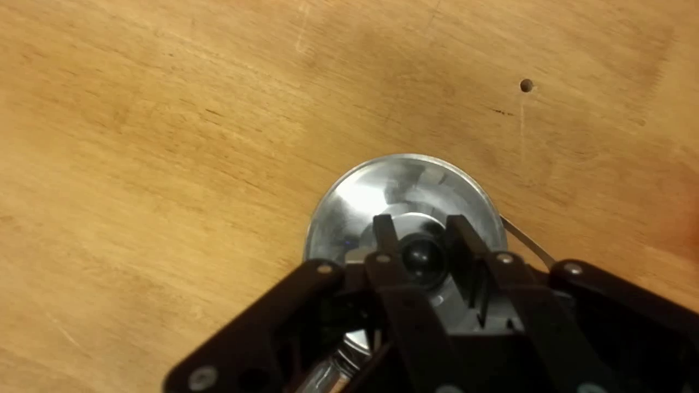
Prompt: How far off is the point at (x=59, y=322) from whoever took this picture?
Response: Roughly 256 millimetres.

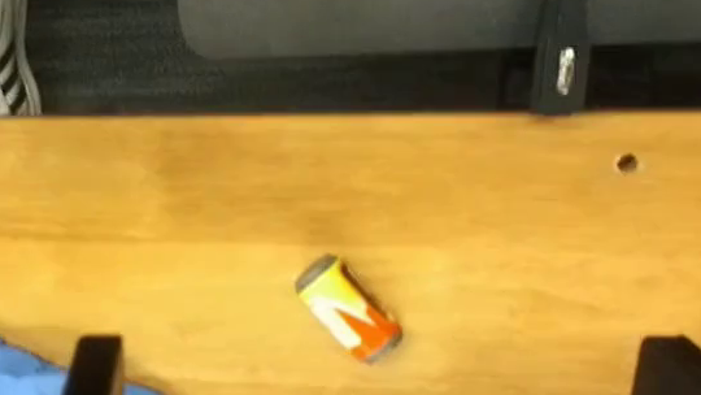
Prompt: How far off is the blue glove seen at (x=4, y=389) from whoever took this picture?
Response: Roughly 496 millimetres.

